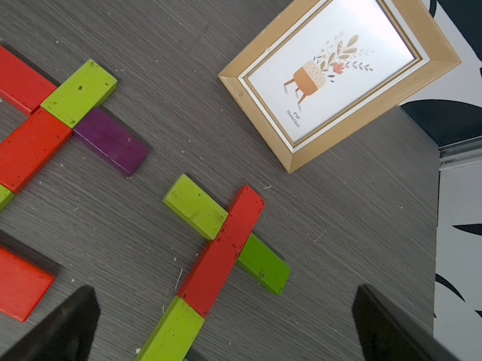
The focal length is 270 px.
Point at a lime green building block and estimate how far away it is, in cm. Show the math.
Position in the image: (161, 356)
Endpoints: (150, 335), (184, 357)
Span in the image = sqrt((184 - 150)^2 + (357 - 335)^2) = 40 px
Actual span: about 3.3 cm
Distance from the camera = focal length * actual span / span in the image = 270 * 3.3 / 40 = 22.3 cm
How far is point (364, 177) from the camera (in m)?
0.407
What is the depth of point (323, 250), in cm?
32.9
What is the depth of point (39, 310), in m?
0.193
